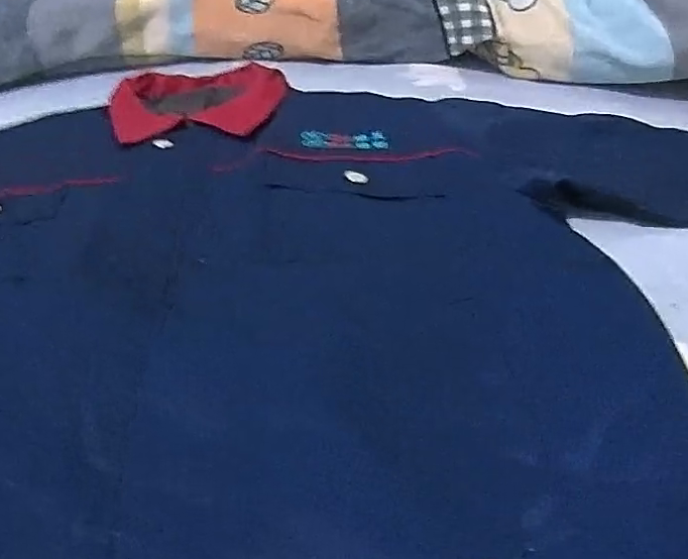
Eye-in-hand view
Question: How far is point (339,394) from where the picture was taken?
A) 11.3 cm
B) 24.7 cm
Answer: B) 24.7 cm

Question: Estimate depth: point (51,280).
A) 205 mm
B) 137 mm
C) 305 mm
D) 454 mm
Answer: C) 305 mm

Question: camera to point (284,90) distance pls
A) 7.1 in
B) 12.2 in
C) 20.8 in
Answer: C) 20.8 in

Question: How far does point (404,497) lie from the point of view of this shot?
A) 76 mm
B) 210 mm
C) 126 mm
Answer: B) 210 mm

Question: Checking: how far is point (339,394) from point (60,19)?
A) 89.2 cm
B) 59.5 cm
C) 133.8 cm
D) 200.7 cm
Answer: B) 59.5 cm

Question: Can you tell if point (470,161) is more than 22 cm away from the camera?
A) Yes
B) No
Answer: A) Yes

